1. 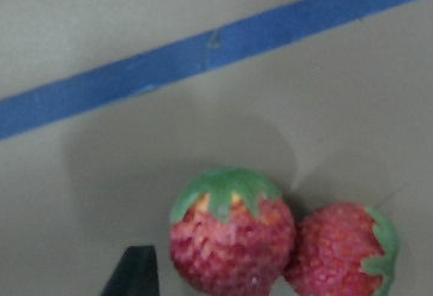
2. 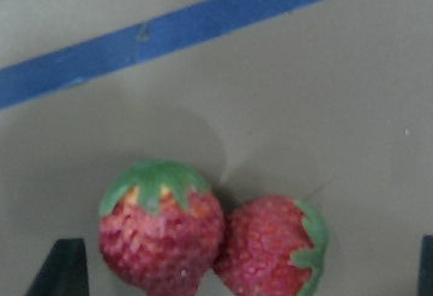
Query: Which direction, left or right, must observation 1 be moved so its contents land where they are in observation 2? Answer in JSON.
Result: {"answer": "left"}
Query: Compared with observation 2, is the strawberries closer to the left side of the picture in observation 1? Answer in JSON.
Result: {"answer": "no"}
